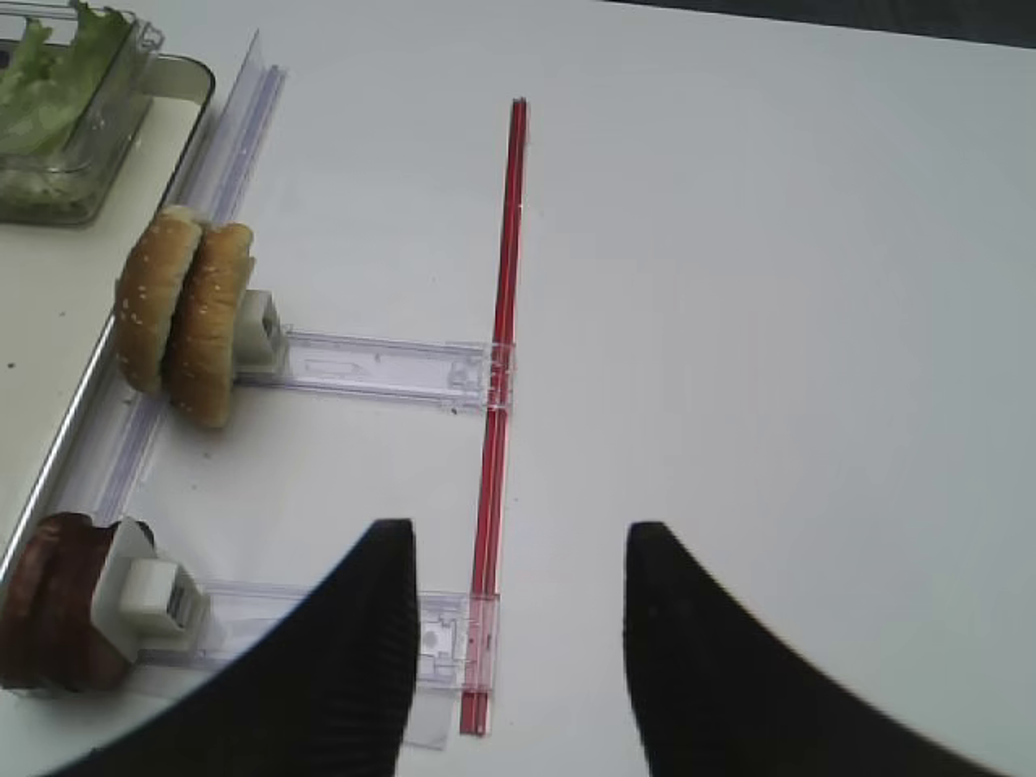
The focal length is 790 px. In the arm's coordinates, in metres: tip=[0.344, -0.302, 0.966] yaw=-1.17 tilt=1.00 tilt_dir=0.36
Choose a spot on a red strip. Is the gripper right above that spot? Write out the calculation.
Red strip: pixel (494, 449)
Where the gripper would land: (479, 766)
Offset right in the image ≈ 0.003 m
Offset up in the image ≈ 0.130 m
Image right, in the arm's axes = (cos(yaw), sin(yaw)) = (cos(-1.17), sin(-1.17)) = (0.390, -0.921)
Image up, in the arm's axes = (-sin(yaw), cos(yaw)) = (0.921, 0.390)
Move = offset right × image right + offset up × image up = 0.003 × (0.390, -0.921) + 0.130 × (0.921, 0.390) = (0.121, 0.048) m
Goal = tip + move = (0.344, -0.302) + (0.121, 0.048) = (0.465, -0.254) m
Length of the move = √(0.121² + 0.048²) = 0.130 m
Lined up (within 0.02 m)? 0.130 ≥ 0.02, so no
